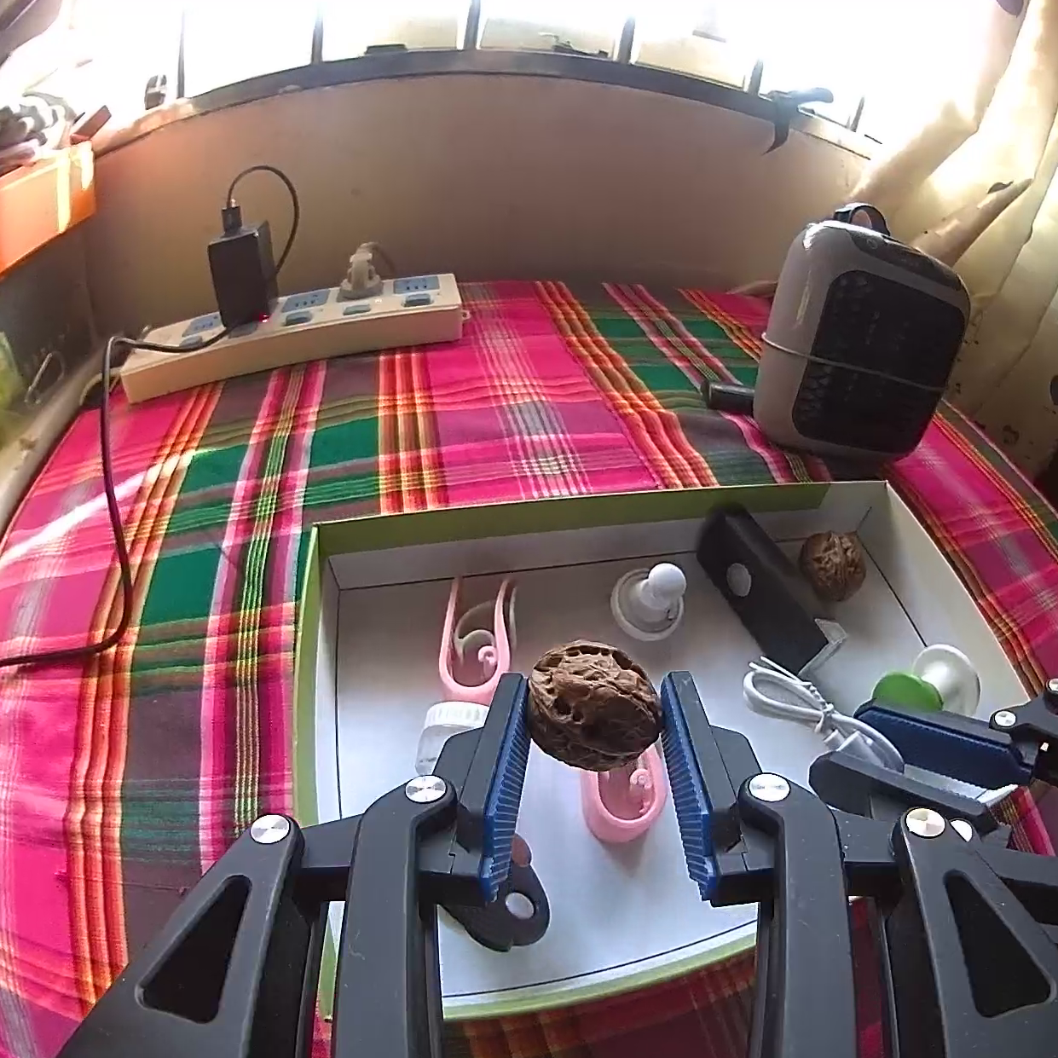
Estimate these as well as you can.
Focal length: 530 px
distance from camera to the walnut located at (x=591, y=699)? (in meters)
0.104 m
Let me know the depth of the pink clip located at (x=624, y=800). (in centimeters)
13.3 cm
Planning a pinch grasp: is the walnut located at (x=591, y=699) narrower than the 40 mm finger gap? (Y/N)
Y
